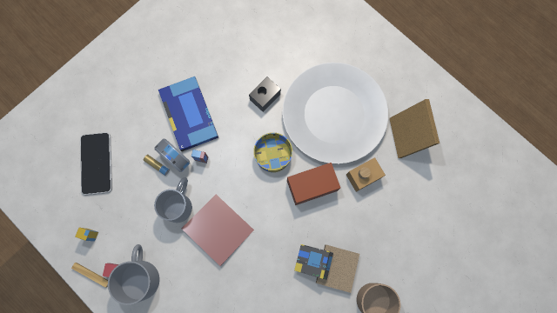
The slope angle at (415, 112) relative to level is 66°.
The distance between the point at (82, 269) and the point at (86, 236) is 9.0 centimeters.
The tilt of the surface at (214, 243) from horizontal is 9°.
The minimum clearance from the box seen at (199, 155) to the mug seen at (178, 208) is 4.9 centimeters.
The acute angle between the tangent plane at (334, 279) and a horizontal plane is 0°.
